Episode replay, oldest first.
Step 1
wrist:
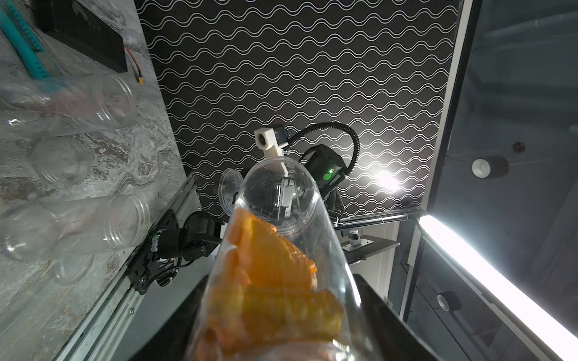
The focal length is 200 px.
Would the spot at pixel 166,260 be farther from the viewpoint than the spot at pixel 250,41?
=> no
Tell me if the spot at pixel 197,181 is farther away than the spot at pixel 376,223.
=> no
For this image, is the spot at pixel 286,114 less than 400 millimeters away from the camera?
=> no
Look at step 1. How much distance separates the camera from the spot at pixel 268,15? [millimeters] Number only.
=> 593
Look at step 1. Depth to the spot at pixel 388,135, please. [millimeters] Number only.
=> 749
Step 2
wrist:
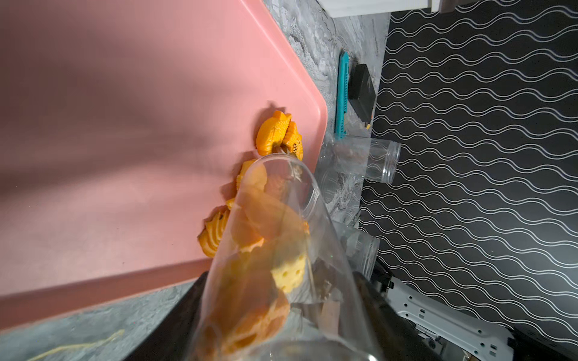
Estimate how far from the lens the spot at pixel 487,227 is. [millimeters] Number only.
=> 594
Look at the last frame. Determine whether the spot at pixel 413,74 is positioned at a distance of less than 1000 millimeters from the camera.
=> yes
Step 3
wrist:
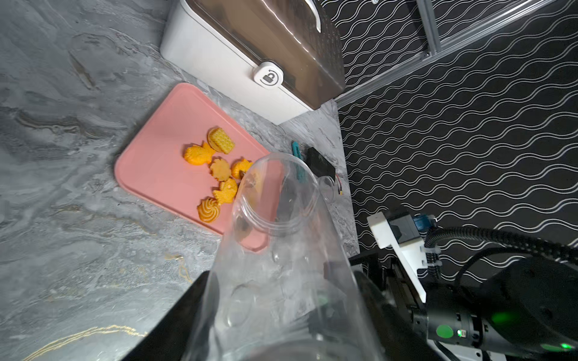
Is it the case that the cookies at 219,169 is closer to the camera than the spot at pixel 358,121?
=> yes
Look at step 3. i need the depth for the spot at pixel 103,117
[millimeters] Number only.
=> 289
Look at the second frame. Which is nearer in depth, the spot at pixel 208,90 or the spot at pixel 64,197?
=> spot at pixel 64,197
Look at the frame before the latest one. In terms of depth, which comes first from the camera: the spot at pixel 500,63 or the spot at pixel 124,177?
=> spot at pixel 124,177
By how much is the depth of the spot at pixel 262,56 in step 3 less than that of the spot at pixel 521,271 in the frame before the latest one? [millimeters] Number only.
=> 217
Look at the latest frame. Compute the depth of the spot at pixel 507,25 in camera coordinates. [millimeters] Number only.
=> 631
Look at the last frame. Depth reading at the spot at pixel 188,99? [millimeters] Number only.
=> 392
